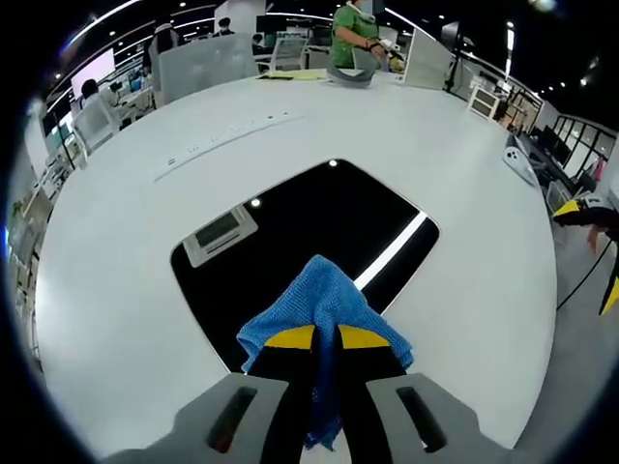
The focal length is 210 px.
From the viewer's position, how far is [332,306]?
11.5 cm

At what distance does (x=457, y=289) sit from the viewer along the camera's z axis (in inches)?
6.38

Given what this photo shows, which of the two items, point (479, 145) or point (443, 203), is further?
point (479, 145)

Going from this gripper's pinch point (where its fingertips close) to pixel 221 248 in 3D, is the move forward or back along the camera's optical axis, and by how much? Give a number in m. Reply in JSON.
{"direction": "forward", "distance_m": 0.040}

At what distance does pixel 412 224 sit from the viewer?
0.20 m

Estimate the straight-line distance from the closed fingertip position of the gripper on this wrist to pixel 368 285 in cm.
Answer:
5.3

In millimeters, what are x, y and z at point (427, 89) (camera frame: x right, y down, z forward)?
(659, -910, 893)

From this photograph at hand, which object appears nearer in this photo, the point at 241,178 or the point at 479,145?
the point at 241,178

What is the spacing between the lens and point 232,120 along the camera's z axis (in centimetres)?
33.7

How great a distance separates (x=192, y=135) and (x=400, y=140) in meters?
0.39

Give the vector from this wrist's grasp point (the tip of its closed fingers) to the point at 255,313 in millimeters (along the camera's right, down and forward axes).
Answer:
(-45, 6, 12)

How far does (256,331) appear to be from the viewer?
11.2 centimetres

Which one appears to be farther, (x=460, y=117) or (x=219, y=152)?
(x=460, y=117)

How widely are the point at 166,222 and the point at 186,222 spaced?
30 millimetres

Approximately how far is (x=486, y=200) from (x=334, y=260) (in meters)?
0.29

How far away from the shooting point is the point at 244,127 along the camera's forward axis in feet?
1.03

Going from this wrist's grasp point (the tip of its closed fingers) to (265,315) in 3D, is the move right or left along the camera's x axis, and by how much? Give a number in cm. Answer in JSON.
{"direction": "left", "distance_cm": 3.1}

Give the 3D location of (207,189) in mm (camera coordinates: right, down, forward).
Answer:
(-135, -56, 214)

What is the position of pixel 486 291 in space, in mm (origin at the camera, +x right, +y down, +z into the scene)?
(180, 60, 161)

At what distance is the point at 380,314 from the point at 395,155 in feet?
0.81

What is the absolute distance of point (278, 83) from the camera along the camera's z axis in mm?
541

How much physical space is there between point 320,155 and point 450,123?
0.53m

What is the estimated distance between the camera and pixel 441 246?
7.49 inches

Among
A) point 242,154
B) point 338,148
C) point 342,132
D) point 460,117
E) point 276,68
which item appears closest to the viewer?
point 242,154

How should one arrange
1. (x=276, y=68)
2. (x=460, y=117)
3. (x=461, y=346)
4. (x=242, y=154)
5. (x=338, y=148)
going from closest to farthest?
(x=461, y=346) < (x=242, y=154) < (x=338, y=148) < (x=460, y=117) < (x=276, y=68)

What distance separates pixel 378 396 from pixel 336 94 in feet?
2.05

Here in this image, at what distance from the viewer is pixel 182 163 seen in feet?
0.81
